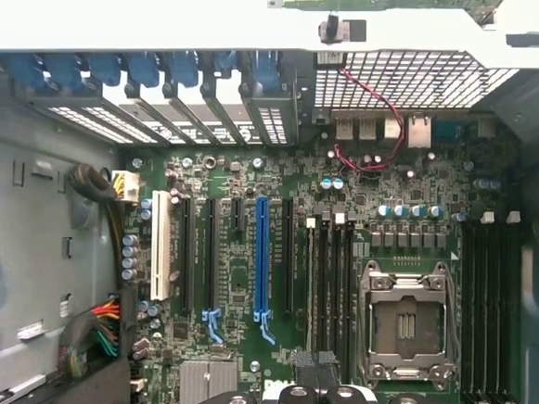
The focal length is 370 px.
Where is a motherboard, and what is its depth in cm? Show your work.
Position in the image: (266, 255)
Edge pixels: (126, 274), (508, 274)
Apparent span = 508 - 126 = 382 px
True span ~ 30.8 cm
Distance from the camera = focal length * true span / apparent span = 370 * 30.8 / 382 = 29.8 cm
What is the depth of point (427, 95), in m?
0.238
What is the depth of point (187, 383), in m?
0.289
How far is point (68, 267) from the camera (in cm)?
24.4
